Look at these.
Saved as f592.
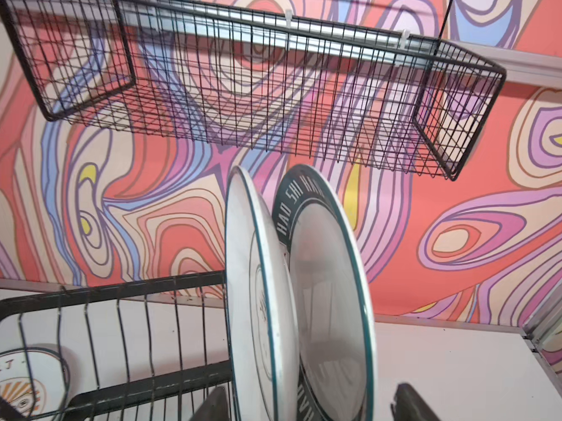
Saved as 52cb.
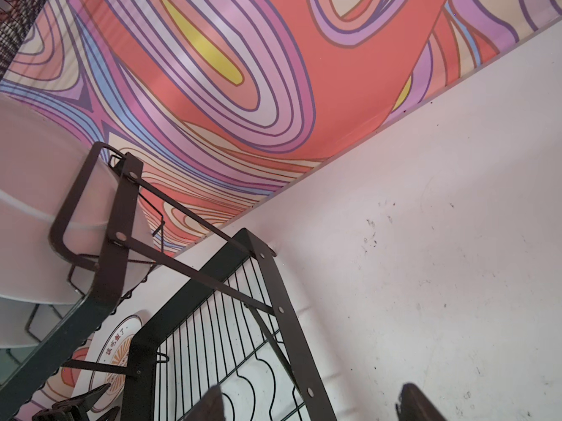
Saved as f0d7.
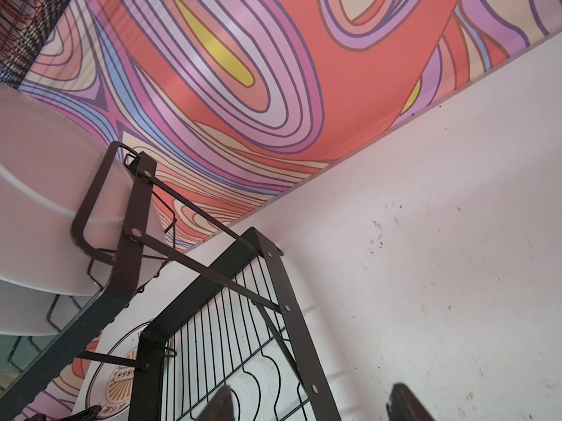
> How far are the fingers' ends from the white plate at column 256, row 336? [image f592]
The straight-line distance between the gripper tips and the white plate at column 256, row 336 is 5.3 inches.
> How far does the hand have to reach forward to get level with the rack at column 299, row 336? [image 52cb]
The approach-axis offset between the TCP and the rack at column 299, row 336 is 7.1 inches.
